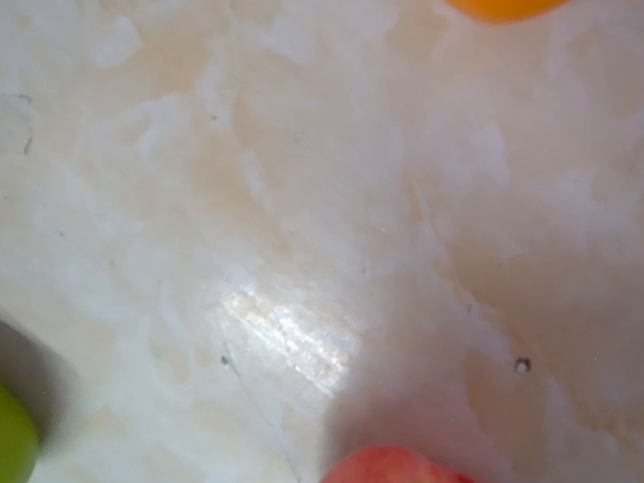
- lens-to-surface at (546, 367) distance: 0.088m
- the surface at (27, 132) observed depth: 0.117m
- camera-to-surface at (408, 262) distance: 0.094m
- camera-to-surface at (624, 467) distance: 0.086m
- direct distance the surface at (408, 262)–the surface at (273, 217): 0.030m
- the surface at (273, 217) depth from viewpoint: 0.102m
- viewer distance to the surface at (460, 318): 0.093m
